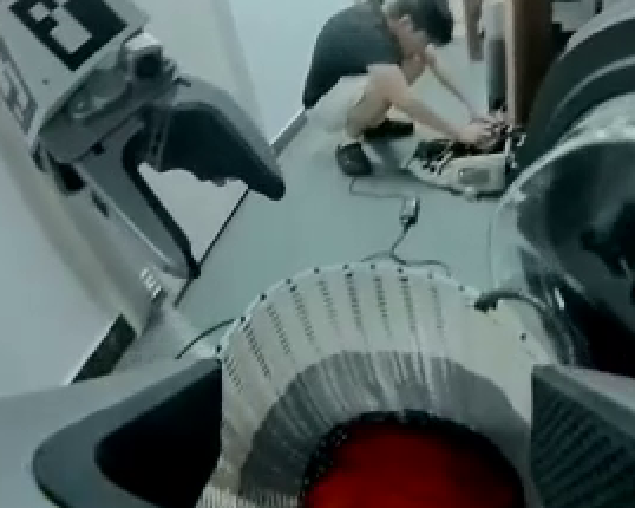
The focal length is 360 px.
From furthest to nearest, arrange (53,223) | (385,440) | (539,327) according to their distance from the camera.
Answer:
(53,223), (385,440), (539,327)

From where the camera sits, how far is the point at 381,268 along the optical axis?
1.409ft

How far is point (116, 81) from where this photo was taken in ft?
0.618

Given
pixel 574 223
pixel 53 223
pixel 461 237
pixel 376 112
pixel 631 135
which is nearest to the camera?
pixel 631 135

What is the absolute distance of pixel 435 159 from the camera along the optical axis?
4.274 ft

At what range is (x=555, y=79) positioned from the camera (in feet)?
0.864

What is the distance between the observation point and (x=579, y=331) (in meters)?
0.234

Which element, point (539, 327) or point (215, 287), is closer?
point (539, 327)

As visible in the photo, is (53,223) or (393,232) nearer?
(53,223)

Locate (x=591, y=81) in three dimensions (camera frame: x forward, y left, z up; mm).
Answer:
(217, -224, 137)

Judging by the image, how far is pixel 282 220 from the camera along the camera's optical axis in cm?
138.0

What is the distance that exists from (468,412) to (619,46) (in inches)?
18.98

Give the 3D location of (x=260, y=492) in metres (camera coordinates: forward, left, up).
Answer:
(0.424, 0.078, -0.302)

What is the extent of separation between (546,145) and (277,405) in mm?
460

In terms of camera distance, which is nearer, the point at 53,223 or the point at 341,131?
the point at 53,223

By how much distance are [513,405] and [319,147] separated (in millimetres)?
1692

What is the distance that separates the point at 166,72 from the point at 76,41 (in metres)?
0.061

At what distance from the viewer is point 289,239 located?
1269mm

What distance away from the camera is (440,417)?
0.525 metres

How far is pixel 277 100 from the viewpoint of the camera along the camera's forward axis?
76.71 inches

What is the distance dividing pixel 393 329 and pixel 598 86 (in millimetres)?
367

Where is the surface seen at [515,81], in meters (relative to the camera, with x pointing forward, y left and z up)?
(1.137, -0.764, 0.660)

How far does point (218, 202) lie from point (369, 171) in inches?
25.48
